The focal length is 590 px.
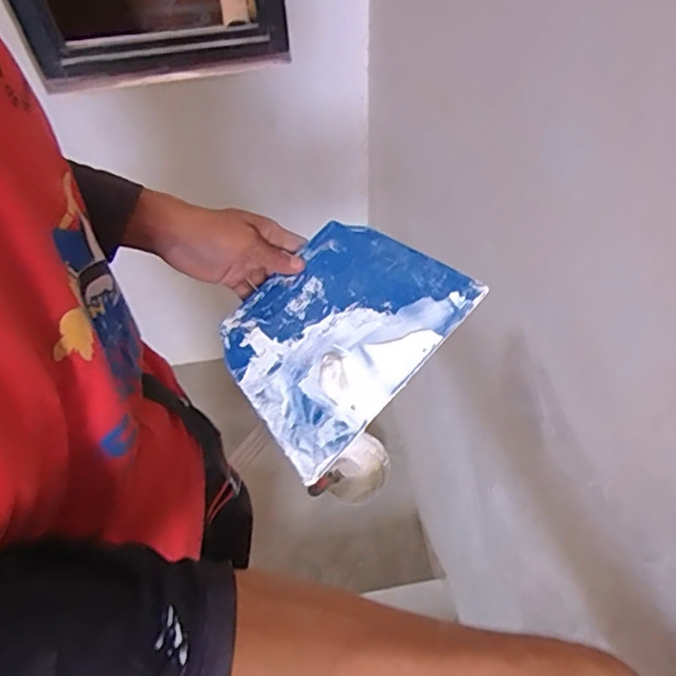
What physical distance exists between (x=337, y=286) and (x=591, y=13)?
0.280 m

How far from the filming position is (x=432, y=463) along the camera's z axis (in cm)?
111.7

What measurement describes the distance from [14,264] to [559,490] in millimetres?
530

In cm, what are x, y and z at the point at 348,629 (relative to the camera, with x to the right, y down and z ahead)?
(0.6, 17.8, 36.0)

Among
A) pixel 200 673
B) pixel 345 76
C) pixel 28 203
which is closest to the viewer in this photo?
pixel 28 203

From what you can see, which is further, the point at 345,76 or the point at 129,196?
the point at 345,76

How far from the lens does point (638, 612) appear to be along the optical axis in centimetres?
47.6

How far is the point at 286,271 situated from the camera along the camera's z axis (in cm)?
51.0

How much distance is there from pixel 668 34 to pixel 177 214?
0.353 meters

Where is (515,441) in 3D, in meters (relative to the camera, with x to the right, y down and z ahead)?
(0.208, 0.121, 0.695)

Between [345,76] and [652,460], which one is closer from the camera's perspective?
[652,460]

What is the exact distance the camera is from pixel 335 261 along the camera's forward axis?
0.519 metres

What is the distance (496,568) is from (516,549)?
12.0cm

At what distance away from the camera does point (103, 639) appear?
27.3 centimetres

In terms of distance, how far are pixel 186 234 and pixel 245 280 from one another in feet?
0.252

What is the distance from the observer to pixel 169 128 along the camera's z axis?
4.149ft

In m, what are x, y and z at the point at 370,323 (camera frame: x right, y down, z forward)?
(0.028, -0.012, 0.495)

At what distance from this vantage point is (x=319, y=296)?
19.95 inches

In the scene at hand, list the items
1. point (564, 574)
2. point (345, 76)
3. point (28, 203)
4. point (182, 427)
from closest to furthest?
point (28, 203)
point (182, 427)
point (564, 574)
point (345, 76)

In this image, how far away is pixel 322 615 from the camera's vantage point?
0.364m

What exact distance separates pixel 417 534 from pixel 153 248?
115.6cm

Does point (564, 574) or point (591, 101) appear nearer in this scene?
point (591, 101)

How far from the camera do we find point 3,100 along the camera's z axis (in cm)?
25.9
